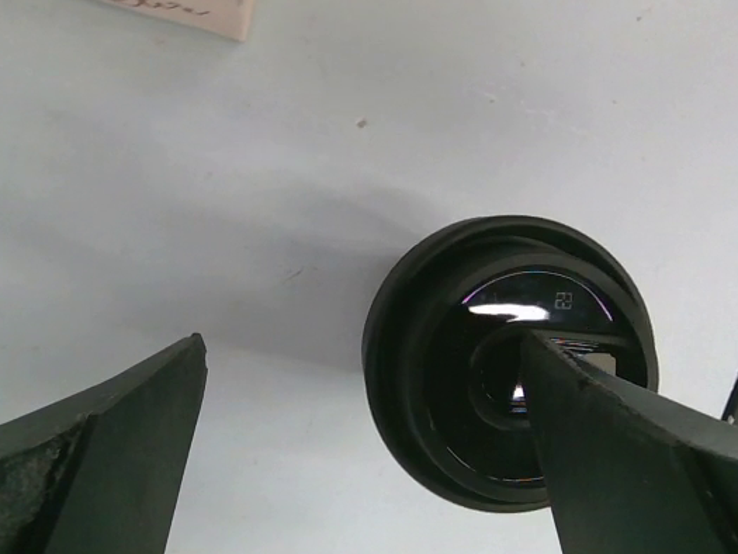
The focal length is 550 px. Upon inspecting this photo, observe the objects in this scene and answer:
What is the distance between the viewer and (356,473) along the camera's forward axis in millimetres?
261

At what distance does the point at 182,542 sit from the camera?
0.806 feet

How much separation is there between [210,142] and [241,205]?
2.8cm

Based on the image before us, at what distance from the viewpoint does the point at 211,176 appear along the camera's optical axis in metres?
0.226

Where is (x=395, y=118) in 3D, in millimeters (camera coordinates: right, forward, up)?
(12, 240, 69)

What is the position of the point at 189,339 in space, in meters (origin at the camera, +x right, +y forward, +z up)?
(-0.046, 0.140, -0.016)

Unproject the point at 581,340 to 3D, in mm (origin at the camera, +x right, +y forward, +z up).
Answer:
(61, 157, -18)

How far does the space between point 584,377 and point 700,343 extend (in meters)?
0.233

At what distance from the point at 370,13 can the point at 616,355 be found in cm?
16.7

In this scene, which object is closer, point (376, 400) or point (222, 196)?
point (376, 400)

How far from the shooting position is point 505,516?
284mm

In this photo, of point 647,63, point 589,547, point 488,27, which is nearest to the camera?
point 589,547

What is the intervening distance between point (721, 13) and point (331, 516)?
12.21 inches

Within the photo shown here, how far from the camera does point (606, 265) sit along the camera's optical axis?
16.6 cm

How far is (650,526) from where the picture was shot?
8.2 centimetres

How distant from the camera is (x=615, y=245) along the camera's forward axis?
0.274m

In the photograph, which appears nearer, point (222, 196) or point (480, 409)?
point (480, 409)

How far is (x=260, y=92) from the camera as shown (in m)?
0.225

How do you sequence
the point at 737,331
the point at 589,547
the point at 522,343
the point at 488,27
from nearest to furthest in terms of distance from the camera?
the point at 589,547
the point at 522,343
the point at 488,27
the point at 737,331

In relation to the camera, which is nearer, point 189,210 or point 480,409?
point 480,409

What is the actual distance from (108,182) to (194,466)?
0.127 metres

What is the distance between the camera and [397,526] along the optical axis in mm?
270

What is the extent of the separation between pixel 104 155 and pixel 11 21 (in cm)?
5.6
